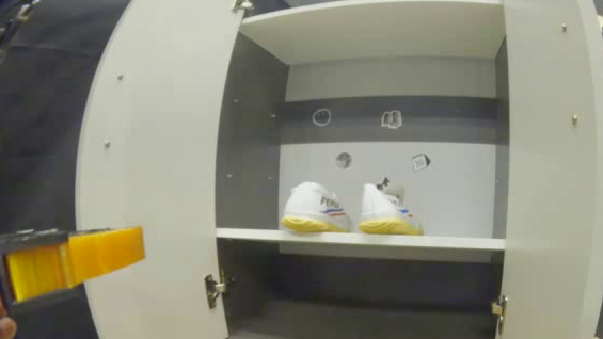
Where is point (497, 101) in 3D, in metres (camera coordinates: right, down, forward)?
(0.397, -0.186, 0.635)

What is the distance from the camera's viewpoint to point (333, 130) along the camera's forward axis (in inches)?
31.18

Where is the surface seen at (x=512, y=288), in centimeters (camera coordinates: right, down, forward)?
(23.7, 14.9, 31.0)

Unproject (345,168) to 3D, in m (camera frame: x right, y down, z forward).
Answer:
(0.098, -0.001, 0.770)

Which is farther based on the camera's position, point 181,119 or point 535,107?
point 181,119

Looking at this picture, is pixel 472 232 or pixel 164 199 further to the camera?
pixel 472 232

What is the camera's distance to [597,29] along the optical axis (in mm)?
157

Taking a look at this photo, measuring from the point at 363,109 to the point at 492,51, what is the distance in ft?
1.063

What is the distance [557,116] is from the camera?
22.4 cm

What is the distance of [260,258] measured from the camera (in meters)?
0.702

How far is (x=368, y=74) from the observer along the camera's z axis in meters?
0.778

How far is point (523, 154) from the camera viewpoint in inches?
12.88

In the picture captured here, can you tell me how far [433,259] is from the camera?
63.9cm

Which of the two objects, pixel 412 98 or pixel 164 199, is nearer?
pixel 164 199

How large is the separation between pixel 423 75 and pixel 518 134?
0.418 metres

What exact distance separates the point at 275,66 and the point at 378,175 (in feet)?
1.278

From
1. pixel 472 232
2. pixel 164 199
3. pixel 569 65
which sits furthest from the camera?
pixel 472 232

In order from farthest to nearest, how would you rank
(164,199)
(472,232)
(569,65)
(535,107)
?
(472,232)
(164,199)
(535,107)
(569,65)

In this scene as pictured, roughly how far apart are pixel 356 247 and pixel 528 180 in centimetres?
46.5

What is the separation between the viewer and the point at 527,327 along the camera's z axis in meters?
0.235

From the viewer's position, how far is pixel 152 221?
44.1cm

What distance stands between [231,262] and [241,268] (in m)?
0.039

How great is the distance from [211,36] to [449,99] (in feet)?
1.679
